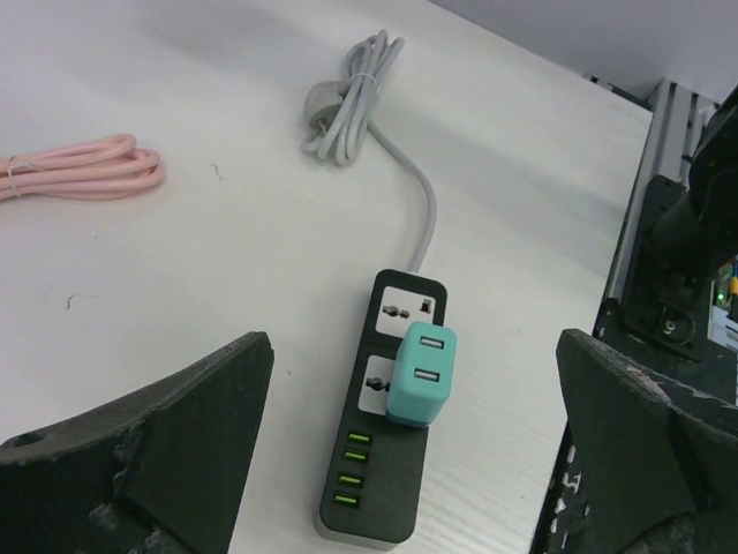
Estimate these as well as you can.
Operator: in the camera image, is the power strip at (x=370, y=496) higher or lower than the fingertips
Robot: Lower.
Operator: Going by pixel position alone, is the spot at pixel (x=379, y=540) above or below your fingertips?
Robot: Below.
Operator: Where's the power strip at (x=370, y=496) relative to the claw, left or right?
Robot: Left.
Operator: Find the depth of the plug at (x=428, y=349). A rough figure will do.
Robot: 0.25 m.
